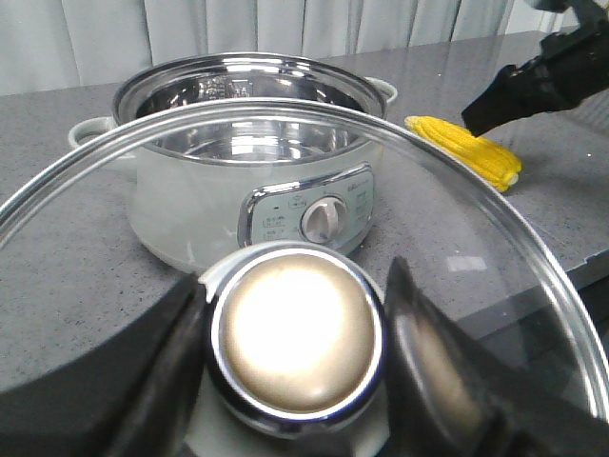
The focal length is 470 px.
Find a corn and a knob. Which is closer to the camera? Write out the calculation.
Corn: pixel (487, 157), depth ≈ 54.6 cm
Knob: pixel (324, 218), depth ≈ 35.8 cm
Comparison: 35.8 < 54.6
Answer: knob
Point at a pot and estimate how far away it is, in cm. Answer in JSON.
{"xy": [273, 180], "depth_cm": 33.2}
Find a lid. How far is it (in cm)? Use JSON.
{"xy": [79, 273], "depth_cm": 42.1}
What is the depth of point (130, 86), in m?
0.435
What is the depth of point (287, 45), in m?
0.886
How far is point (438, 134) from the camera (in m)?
0.599
